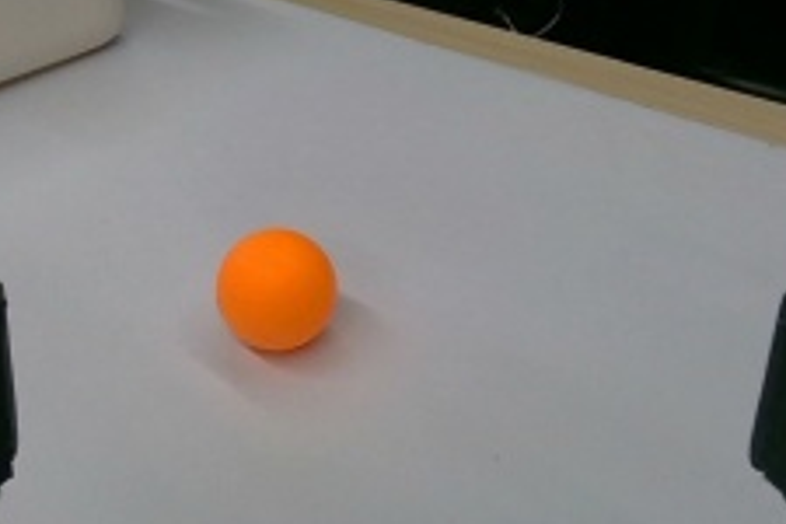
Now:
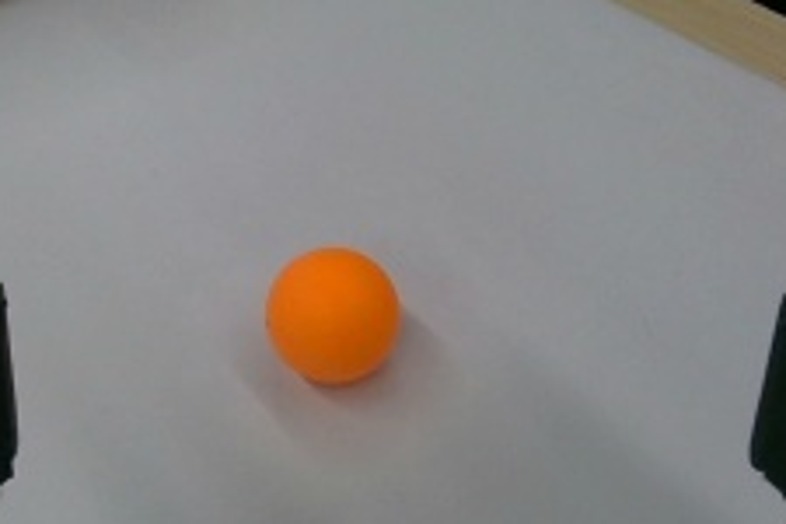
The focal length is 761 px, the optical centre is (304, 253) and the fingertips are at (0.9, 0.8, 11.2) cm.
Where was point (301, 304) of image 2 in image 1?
[249, 276]
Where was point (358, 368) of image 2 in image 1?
[304, 333]
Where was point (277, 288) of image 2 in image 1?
[225, 267]
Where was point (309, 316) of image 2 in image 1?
[257, 285]
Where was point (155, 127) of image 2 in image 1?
[101, 187]
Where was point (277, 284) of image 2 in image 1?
[225, 264]
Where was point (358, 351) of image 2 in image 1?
[303, 315]
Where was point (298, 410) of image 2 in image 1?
[255, 382]
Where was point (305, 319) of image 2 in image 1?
[254, 289]
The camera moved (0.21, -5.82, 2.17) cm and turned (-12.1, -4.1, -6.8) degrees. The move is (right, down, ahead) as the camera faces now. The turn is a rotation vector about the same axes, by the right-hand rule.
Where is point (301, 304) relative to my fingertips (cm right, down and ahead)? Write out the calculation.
In image 1: (249, 276)
Lens distortion: small
With the camera's turn undone = (249, 276) rotated by (12.1, 4.1, 6.8) degrees = (310, 111)
Parallax in y = 111 - 304 = -193 px
Pixels from centre = 111 - 253 = -142 px
Depth = (focal length * move down - pixels from centre * move ahead) / parallax = (761 * (-5.82) - (-142) * 2.17) / (-193) = (-4429.02 - (-308.14)) / (-193) = -4120.88 / (-193) = 21.4 cm
Right of the camera = (x - centre x) * depth / focal length = (301 - 304) * 21.4 / 761 = -0.1 cm
Down from the camera = (y - centre y) * depth / focal length = (304 - 253) * 21.4 / 761 = 1.4 cm
Offset = (right, down, depth) - fingertips = (-0.1, 1.4, 21.4) - (0.9, 0.8, 11.2) = (-1.0, 0.6, 10.2) cm
Would closing now pinch that exact spot? no
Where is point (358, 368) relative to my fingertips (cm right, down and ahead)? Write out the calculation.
In image 1: (304, 333)
Lens distortion: small
With the camera's turn undone = (304, 333) rotated by (12.1, 4.1, 6.8) degrees = (359, 175)
Parallax in y = 175 - 368 = -193 px
Pixels from centre = 175 - 253 = -78 px
Depth = (focal length * move down - pixels from centre * move ahead) / parallax = (761 * (-5.82) - (-78) * 2.17) / (-193) = (-4429.02 - (-169.26)) / (-193) = -4259.76 / (-193) = 22.1 cm
Right of the camera = (x - centre x) * depth / focal length = (358 - 304) * 22.1 / 761 = 1.6 cm
Down from the camera = (y - centre y) * depth / focal length = (368 - 253) * 22.1 / 761 = 3.3 cm
Offset = (right, down, depth) - fingertips = (1.6, 3.3, 22.1) - (0.9, 0.8, 11.2) = (0.7, 2.5, 10.9) cm
Would closing now pinch that exact spot? no
